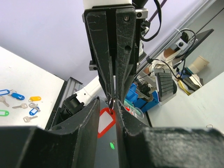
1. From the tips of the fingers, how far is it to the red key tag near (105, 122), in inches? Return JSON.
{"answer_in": 1.1}
